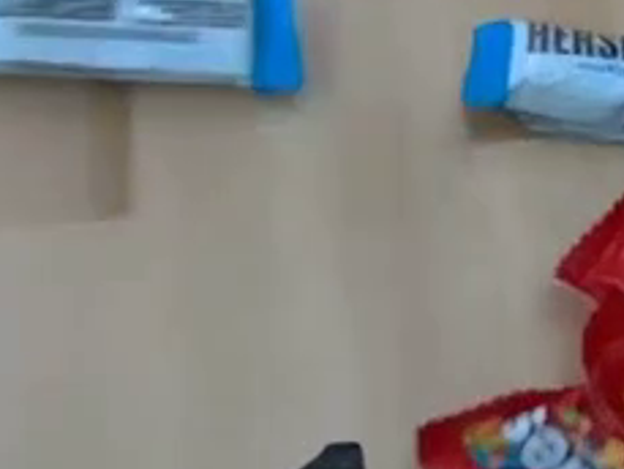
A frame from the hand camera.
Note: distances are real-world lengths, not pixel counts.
est. distance the spot at (44, 224) to the spot at (415, 309): 9 cm
the spot at (549, 230) → the spot at (570, 336) length: 3 cm
measured depth of the spot at (549, 230): 22 cm
the spot at (568, 175) camera distance: 23 cm
the spot at (418, 216) observed depth: 23 cm
the spot at (44, 224) depth: 23 cm
lens-to-spot at (232, 454) distance: 20 cm
depth reading for the spot at (415, 309): 21 cm
